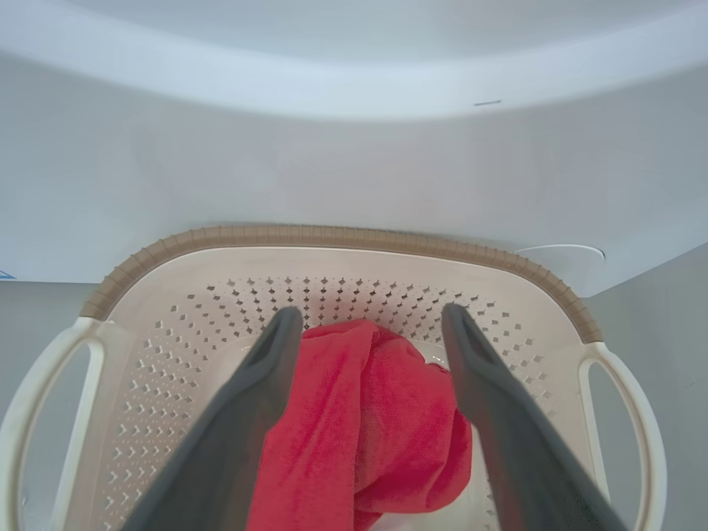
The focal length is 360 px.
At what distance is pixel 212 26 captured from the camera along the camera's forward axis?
0.398 feet

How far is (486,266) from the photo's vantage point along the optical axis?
0.22 meters

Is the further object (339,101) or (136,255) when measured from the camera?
(136,255)

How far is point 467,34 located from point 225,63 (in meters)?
0.09

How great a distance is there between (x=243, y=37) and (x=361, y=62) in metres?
0.04

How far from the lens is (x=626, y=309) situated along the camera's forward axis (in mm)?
405

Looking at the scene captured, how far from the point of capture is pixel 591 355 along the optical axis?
185 mm

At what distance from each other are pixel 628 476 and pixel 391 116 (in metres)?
0.41

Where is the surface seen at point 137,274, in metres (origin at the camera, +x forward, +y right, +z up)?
(0.217, -0.128, -0.005)

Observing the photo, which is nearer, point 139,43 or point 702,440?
point 139,43

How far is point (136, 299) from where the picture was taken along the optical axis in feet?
0.72

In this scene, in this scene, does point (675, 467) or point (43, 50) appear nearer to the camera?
point (43, 50)

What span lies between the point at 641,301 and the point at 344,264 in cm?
39.9

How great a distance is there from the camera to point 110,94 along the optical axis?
136mm

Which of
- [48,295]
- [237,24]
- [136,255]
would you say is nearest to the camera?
[237,24]

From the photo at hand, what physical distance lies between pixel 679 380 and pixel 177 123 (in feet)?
1.75

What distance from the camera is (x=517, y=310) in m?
0.22

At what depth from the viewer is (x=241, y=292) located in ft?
0.82

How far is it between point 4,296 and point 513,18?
1.441ft

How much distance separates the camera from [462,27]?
0.12m

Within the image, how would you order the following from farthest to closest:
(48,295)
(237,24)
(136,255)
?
(48,295), (136,255), (237,24)

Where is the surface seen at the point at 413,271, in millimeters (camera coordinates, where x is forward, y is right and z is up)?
(235, 40, -4)

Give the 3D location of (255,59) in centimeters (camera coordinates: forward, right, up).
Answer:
(13.1, -3.6, 7.6)
